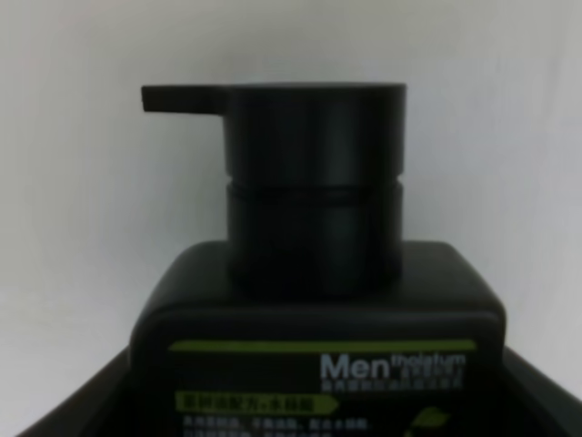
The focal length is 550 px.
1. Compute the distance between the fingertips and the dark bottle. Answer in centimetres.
3.5 cm away.
